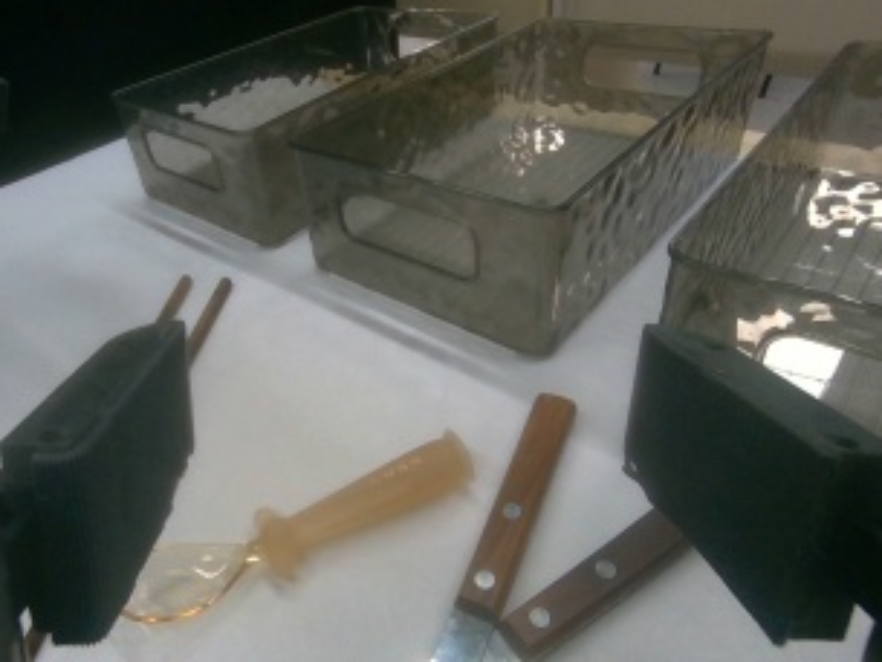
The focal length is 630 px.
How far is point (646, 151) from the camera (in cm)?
28.3
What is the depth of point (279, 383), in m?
0.293
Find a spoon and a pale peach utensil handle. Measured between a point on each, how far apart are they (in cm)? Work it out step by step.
Spoon: pixel (192, 570), depth ~ 22.0 cm
Pale peach utensil handle: pixel (426, 472), depth ~ 22.7 cm
Offset in the image plane ~ 8.9 cm
Depth offset = 22.7 - 22.0 = 0.7 cm
Total distance = sqrt(offset in the image plane**2 + depth offset**2) = sqrt(8.9**2 + 0.7**2) = 8.9 cm
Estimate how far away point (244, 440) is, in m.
0.266
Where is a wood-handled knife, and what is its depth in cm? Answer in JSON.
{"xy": [490, 573], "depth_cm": 19.4}
